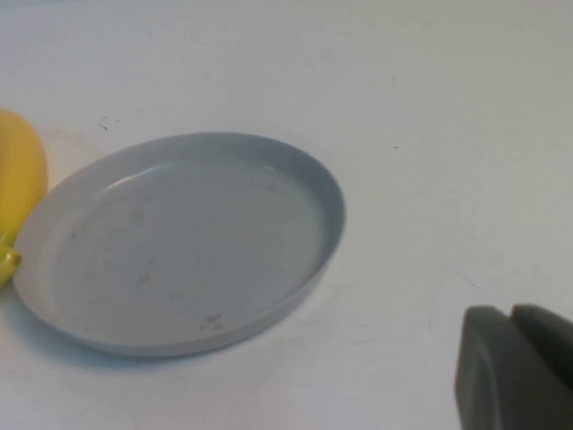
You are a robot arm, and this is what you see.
[INFO] farthest of the grey plate @ (179, 247) and the spot at pixel (522, 93): The spot at pixel (522, 93)
[INFO] nearer item, the spot at pixel (208, 249) vs the spot at pixel (489, 115): The spot at pixel (208, 249)
[INFO] the spot at pixel (288, 309) depth (from camera): 12.2 in
[INFO] the spot at pixel (44, 355) camera distance: 12.0 in
[INFO] viewer distance to the spot at pixel (256, 150): 16.4 in
[INFO] d(the grey plate @ (179, 247), the spot at pixel (288, 309)): 3.4 in
[INFO] the spot at pixel (347, 165) distance from lens: 16.4 in
[INFO] the spot at pixel (489, 115) → the spot at pixel (522, 93) length: 1.7 in
